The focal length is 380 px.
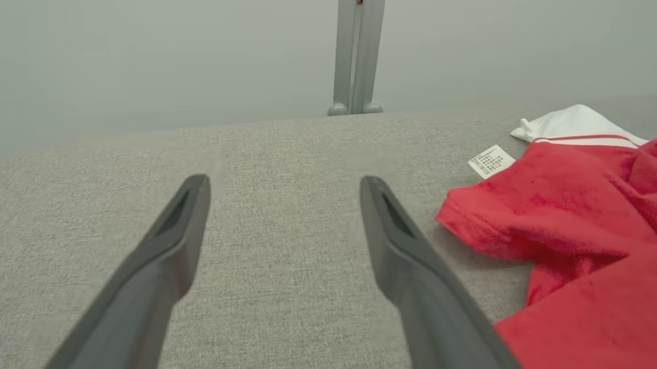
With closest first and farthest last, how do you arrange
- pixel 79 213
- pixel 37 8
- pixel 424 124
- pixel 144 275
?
pixel 144 275
pixel 79 213
pixel 424 124
pixel 37 8

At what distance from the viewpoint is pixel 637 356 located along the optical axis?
0.579 ft

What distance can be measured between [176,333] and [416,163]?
240 mm

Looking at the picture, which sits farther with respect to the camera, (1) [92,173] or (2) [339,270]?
(1) [92,173]

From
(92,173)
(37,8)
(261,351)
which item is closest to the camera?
(261,351)

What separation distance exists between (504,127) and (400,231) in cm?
37.2

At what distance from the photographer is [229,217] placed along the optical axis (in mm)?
275

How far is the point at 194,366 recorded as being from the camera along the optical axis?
0.189 meters

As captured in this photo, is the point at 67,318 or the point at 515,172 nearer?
the point at 67,318

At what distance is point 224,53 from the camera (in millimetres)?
635

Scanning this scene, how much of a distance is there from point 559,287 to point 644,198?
0.296ft

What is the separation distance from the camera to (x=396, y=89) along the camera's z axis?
746mm

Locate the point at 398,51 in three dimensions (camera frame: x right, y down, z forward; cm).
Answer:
(12.8, -24.5, 69.9)

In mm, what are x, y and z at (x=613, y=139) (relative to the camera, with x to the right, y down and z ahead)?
(236, -38, 339)

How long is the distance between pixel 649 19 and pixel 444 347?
3.191ft

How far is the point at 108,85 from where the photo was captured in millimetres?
622

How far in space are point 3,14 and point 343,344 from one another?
0.713m

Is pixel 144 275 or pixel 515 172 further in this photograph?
pixel 515 172

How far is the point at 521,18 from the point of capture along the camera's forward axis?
0.705m

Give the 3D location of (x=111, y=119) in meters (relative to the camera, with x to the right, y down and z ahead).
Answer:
(-0.416, -0.125, 0.659)

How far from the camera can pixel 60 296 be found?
213mm

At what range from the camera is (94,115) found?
64.7cm

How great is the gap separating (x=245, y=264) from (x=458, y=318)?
189 millimetres
